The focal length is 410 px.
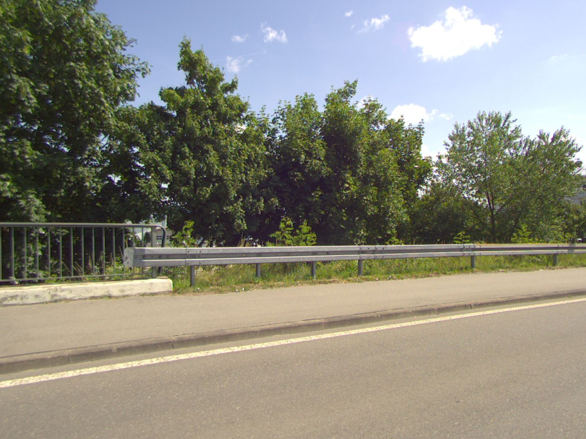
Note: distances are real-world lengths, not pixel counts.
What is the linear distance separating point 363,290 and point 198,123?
17.4 ft

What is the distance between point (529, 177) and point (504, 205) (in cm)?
138

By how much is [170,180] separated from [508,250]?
9.76 m

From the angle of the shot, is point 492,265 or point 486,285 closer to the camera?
point 486,285

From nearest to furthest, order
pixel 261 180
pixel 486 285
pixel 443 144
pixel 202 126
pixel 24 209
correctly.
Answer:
pixel 24 209, pixel 486 285, pixel 202 126, pixel 261 180, pixel 443 144

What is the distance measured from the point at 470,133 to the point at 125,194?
14300 mm

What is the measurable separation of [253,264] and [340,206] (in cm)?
435

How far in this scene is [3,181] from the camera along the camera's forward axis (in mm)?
7616

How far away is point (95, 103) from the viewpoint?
318 inches

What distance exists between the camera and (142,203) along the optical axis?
8808 millimetres

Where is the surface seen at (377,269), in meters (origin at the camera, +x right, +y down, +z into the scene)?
(1.98, 1.12, 9.63)

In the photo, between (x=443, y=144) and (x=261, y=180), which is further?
(x=443, y=144)

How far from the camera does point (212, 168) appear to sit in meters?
9.29

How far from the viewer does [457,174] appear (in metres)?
16.9

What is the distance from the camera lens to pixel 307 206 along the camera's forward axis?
11637 mm

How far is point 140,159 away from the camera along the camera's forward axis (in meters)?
8.73

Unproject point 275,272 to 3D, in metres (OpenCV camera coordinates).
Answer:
(-0.39, 1.11, 8.83)

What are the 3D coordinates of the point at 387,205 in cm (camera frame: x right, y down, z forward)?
(273, -40, 1197)

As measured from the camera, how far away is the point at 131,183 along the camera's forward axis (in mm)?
9959

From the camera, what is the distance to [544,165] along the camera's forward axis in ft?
54.7

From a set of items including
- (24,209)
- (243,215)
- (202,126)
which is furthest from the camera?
(243,215)

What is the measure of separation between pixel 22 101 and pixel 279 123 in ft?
21.7

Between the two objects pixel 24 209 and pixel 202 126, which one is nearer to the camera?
pixel 24 209
